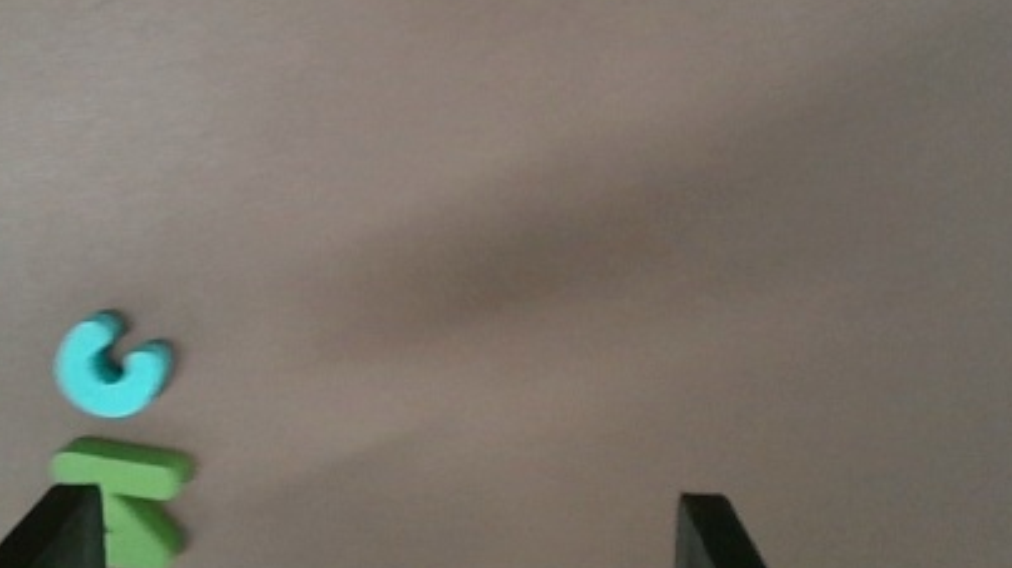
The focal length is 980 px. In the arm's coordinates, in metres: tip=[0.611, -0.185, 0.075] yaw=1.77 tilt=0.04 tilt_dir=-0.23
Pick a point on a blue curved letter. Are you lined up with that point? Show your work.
Blue curved letter: at (84, 375)
Going straight down, the gripper lands at: (417, 378)
Gap right in the image ≈ -0.082 m
Gap up in the image ≈ 0.004 m
Image right, in the arm's axes = (cos(yaw), sin(yaw)) = (cos(1.77), sin(1.77)) = (-0.198, 0.980)
Image up, in the arm's axes = (-sin(yaw), cos(yaw)) = (-0.980, -0.198)
Move = gap right × image right + gap up × image up = -0.082 × (-0.198, 0.980) + 0.004 × (-0.980, -0.198) = (0.012, -0.081) m
Goal = tip + move = (0.611, -0.185) + (0.012, -0.081) = (0.623, -0.266) m
Distance to move = √(0.012² + (-0.081)²) = 0.082 m
Lined up (within 0.02 m)? 0.082 ≥ 0.02, so no
